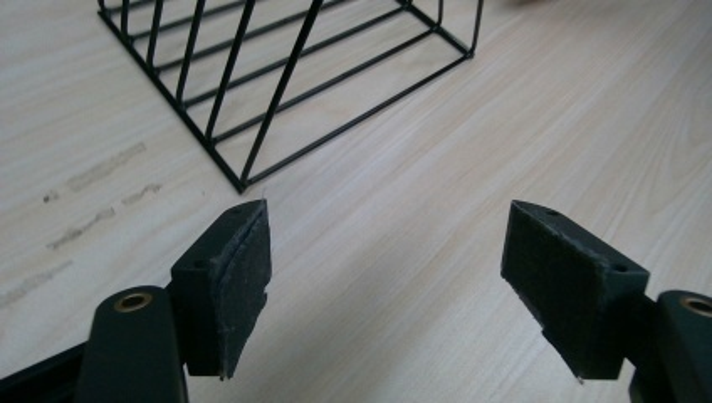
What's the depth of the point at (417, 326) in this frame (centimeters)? Estimated at 17.0 centimeters.
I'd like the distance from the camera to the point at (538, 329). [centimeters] Somewhere near 17.8 centimeters.
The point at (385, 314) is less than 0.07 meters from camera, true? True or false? false
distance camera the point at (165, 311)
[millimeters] The depth is 63 millimeters.
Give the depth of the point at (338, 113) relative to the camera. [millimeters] Close to 224 millimeters.
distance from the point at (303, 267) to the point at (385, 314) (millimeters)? Around 45 millimeters, point to point.
